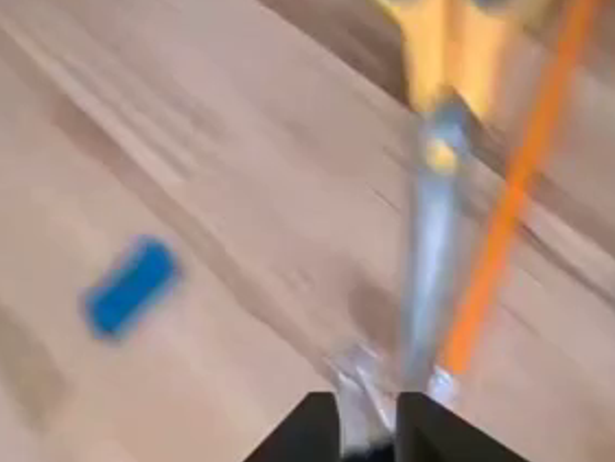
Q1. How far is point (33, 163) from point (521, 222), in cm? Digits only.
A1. 23.4

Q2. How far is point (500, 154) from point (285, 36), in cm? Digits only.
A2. 10.5

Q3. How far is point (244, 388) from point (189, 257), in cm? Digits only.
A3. 6.1

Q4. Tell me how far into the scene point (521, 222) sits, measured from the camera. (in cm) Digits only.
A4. 23.8

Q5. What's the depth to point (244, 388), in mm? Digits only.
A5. 271

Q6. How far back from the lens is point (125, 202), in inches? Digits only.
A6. 12.5

